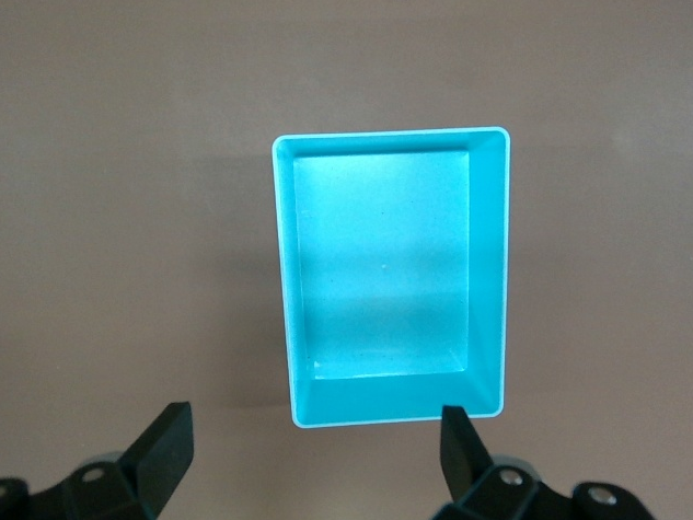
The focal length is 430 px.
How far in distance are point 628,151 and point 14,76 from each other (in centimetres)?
75.8

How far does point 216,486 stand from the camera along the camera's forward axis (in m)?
0.59

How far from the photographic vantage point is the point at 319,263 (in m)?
0.55

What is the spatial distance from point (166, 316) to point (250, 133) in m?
0.26

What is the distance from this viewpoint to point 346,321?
0.56m

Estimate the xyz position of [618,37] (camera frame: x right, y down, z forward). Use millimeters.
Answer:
(331, -271, 512)

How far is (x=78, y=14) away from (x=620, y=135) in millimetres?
672

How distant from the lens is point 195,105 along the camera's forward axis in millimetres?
512

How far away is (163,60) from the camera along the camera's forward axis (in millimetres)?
503

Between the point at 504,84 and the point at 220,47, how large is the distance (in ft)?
1.13

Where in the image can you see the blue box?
(494, 273)

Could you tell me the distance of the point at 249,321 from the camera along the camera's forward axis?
557 millimetres

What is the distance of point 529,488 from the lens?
0.328 ft

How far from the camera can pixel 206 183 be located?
52.7 centimetres

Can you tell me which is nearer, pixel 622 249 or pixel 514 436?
pixel 622 249

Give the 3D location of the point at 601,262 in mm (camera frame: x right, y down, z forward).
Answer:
(339, 3, 557)
